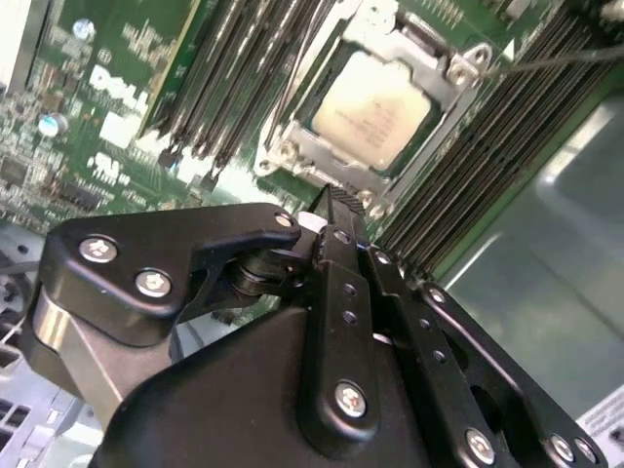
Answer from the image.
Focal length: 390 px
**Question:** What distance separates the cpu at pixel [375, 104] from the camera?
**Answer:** approximately 17.1 cm

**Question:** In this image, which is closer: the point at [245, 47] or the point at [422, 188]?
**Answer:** the point at [245, 47]

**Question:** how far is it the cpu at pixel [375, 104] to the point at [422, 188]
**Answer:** approximately 5.1 cm

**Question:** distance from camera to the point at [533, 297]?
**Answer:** approximately 16.6 cm

